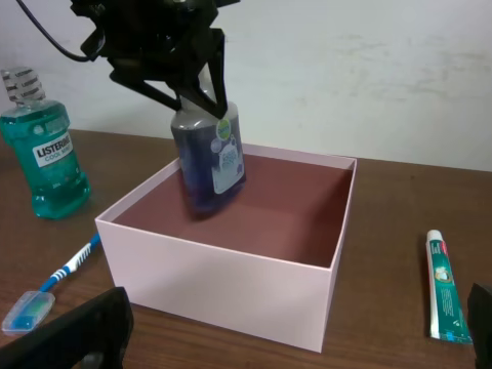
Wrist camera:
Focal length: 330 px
How should I move — left/right, up/down — so the gripper aims at the toothpaste tube at column 450, row 329?
A. 0.136 m to the right, 0.161 m down
B. 0.136 m to the left, 0.161 m up
C. 0.136 m to the right, 0.161 m up
D. 0.136 m to the left, 0.161 m down
A. 0.136 m to the right, 0.161 m down
Would moving the gripper 0.3 m in its pointing direction leave it still before the toothpaste tube at column 450, row 329?
A. Yes
B. No
B. No
How much more forward travel do the fingers need to be level with the teal Listerine mouthwash bottle at column 33, row 124?
A. 0.284 m
B. 0.963 m
C. 1.774 m
D. 0.523 m
A. 0.284 m
Sideways move to line up with the teal Listerine mouthwash bottle at column 33, row 124, please.
A. 0.287 m to the left
B. 0.287 m to the right
A. 0.287 m to the left
